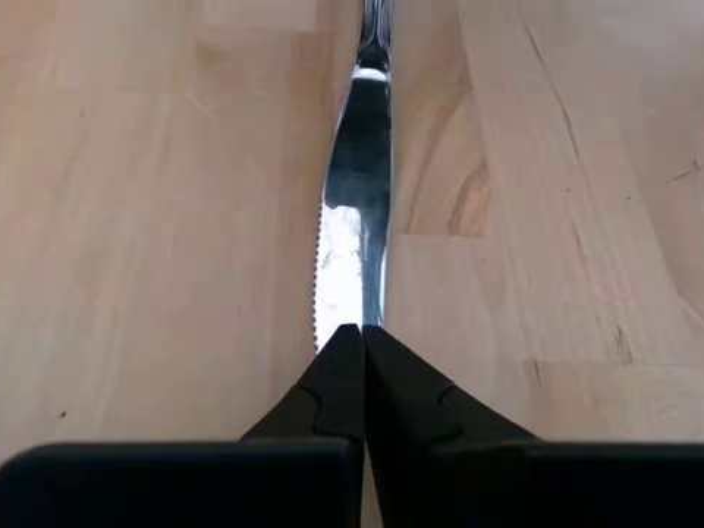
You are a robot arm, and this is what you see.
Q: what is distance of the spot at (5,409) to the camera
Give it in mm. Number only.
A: 92
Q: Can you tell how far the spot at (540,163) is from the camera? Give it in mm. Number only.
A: 136
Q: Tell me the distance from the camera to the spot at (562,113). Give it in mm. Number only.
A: 145
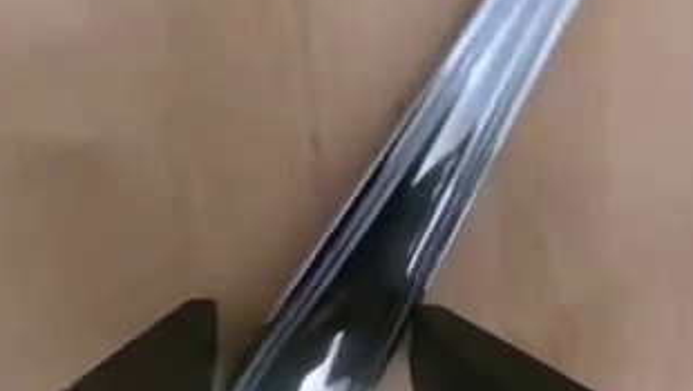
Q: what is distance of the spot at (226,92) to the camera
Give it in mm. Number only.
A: 85
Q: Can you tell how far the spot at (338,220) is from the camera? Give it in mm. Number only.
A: 91
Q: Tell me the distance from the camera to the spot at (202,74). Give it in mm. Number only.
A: 83
